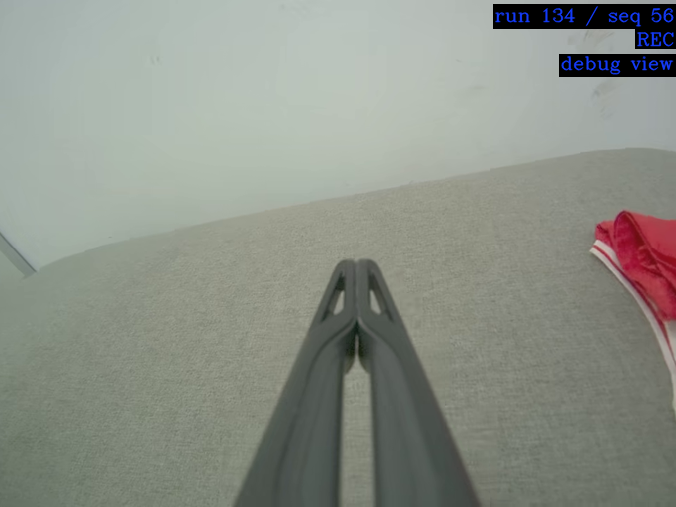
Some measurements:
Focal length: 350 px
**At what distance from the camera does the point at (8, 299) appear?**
Around 578mm.

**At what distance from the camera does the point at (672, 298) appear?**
That's 194mm.

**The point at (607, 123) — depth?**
The depth is 565mm.

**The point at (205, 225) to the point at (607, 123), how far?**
My estimate is 714mm.

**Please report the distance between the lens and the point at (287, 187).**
Maybe 736mm.

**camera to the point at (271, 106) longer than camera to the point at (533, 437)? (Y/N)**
Y

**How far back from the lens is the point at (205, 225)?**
I'd say 589mm.

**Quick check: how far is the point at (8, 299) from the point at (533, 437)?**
I'd say 767mm.

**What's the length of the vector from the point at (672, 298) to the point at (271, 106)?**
Around 634mm.

